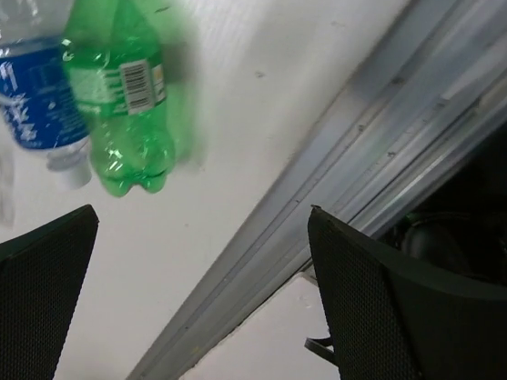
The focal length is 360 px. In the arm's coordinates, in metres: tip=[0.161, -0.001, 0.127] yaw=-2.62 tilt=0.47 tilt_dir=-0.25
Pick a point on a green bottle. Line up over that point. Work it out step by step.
Green bottle: pixel (113, 65)
Where the gripper would land: (267, 107)
Gap right in the image ~ -0.080 m
Gap up in the image ~ 0.036 m
Image right, in the arm's axes = (cos(yaw), sin(yaw)) = (cos(-2.62), sin(-2.62)) = (-0.867, -0.498)
Image up, in the arm's axes = (-sin(yaw), cos(yaw)) = (0.498, -0.867)
Move = gap right * image right + gap up * image up = -0.080 * (-0.867, -0.498) + 0.036 * (0.498, -0.867) = (0.087, 0.009) m
Goal = tip + move = (0.161, -0.001) + (0.087, 0.009) = (0.248, 0.008) m
Length of the move = sqrt(0.087**2 + 0.009**2) = 0.087 m
Lined up already (within 0.02 m)? 0.087 >= 0.02, so no
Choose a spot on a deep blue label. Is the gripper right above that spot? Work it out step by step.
Deep blue label: pixel (35, 100)
Where the gripper would land: (267, 107)
Gap right in the image ~ -0.145 m
Gap up in the image ~ 0.007 m
Image right, in the arm's axes = (cos(yaw), sin(yaw)) = (cos(-2.62), sin(-2.62)) = (-0.867, -0.498)
Image up, in the arm's axes = (-sin(yaw), cos(yaw)) = (0.498, -0.867)
Move = gap right * image right + gap up * image up = -0.145 * (-0.867, -0.498) + 0.007 * (0.498, -0.867) = (0.129, 0.066) m
Goal = tip + move = (0.161, -0.001) + (0.129, 0.066) = (0.290, 0.065) m
Length of the move = sqrt(0.129**2 + 0.066**2) = 0.145 m
Lined up (within 0.02 m)? 0.145 >= 0.02, so no
